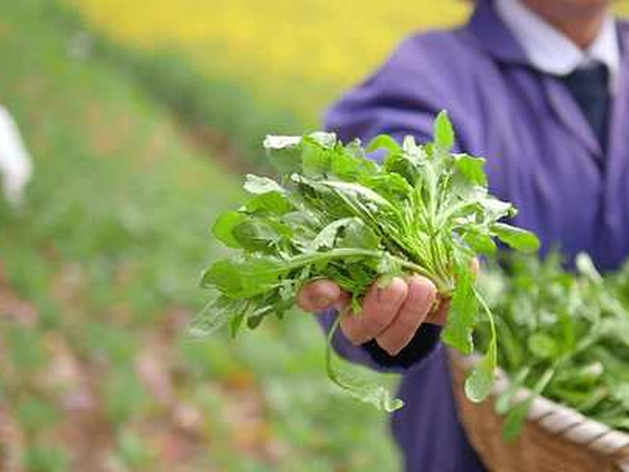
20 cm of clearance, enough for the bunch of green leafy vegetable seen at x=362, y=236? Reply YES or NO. NO
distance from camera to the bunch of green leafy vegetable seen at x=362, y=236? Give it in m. I'd estimate 1.064 m.
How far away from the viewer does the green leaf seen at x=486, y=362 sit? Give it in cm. Depth: 109.9 cm.
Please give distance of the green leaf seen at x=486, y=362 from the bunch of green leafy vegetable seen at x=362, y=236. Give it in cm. Looks like 15.3 cm.
